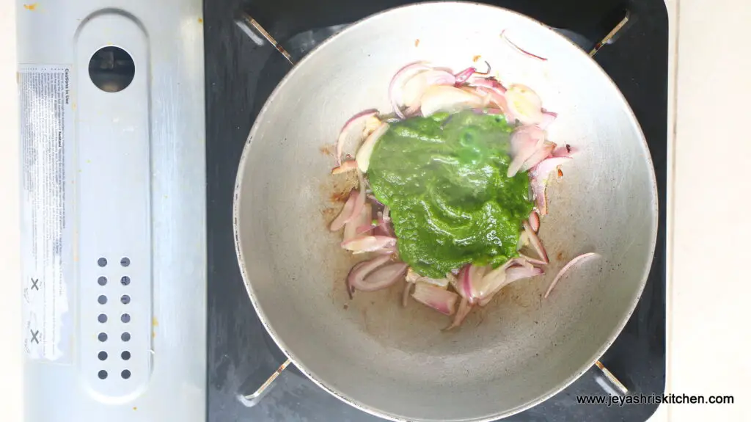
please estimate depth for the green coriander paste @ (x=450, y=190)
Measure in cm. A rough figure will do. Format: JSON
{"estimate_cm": 39}

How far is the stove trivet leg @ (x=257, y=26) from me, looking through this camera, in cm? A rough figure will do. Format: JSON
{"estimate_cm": 38}

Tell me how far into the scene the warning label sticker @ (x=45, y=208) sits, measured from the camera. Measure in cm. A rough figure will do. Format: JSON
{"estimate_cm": 39}

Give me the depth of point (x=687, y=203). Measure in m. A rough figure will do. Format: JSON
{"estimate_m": 0.42}

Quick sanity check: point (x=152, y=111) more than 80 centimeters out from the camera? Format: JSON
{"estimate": false}

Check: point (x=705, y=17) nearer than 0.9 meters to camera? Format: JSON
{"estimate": true}

